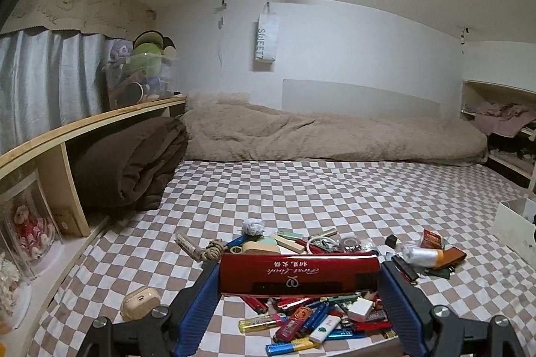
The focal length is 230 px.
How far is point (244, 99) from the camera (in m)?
1.141
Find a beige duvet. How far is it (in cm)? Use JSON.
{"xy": [330, 137], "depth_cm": 112.0}
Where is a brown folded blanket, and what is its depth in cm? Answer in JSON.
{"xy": [132, 164], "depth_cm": 47.0}
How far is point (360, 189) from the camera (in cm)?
83.7
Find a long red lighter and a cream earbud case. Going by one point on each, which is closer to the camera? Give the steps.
Long red lighter: at (299, 273), depth ≈ 9.9 cm
Cream earbud case: at (140, 301), depth ≈ 28.2 cm
Compare the depths: 9.9 < 28.2
Answer: long red lighter
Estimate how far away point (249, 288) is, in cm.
9.7
